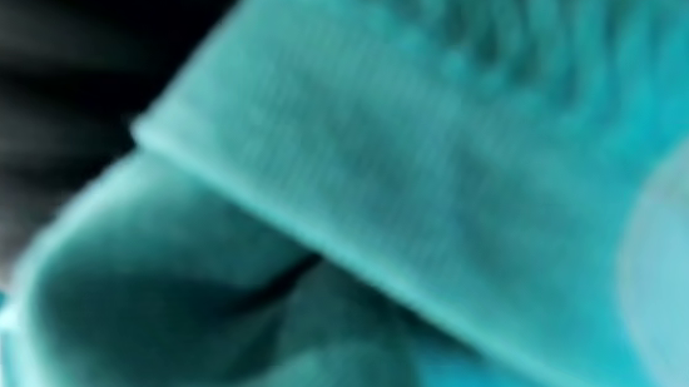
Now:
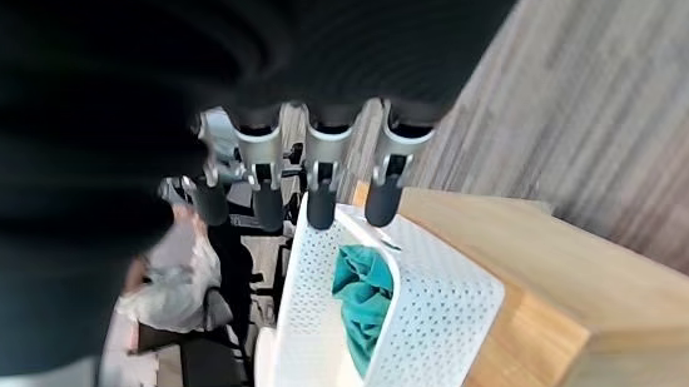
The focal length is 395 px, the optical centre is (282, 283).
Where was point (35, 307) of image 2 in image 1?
on the gripper
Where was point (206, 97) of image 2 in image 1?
moved
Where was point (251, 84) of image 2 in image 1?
moved
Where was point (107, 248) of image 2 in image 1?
on the gripper
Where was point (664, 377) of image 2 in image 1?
out of view
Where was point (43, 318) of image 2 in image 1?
on the gripper
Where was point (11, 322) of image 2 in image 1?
on the gripper
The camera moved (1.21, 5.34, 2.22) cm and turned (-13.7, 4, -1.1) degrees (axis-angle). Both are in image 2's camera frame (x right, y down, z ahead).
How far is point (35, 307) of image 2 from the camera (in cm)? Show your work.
Match in image 1: it moves with the camera, so can't triangulate
Depth by eye ≈ 6.3 cm
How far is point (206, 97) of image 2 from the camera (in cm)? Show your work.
Match in image 1: it moved, so can't triangulate
Depth by eye ≈ 6.4 cm
